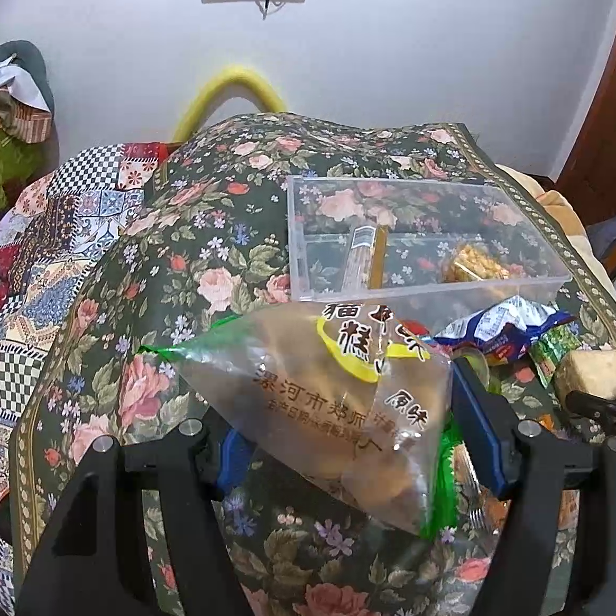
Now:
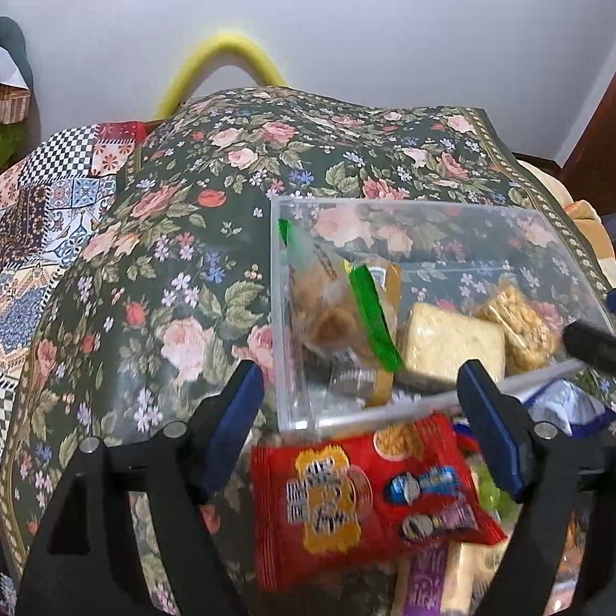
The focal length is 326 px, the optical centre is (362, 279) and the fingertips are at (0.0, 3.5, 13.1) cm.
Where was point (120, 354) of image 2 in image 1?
[163, 290]
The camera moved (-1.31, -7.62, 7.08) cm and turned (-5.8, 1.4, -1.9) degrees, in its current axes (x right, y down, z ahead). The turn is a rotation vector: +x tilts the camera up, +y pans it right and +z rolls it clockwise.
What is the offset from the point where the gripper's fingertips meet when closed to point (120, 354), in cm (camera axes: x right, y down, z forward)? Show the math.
Same point in image 1: (163, 290)
Lens distortion: too large to triangulate
Depth ≈ 18.2 cm
Right of the camera ≈ -17.4 cm
Down from the camera ≈ 5.4 cm
From the fingertips = (right, down, depth) − fingertips = (-17.4, 5.4, 18.2) − (0.0, 3.5, 13.1) = (-17.4, 1.9, 5.1) cm
Would closing now pinch that exact spot? no
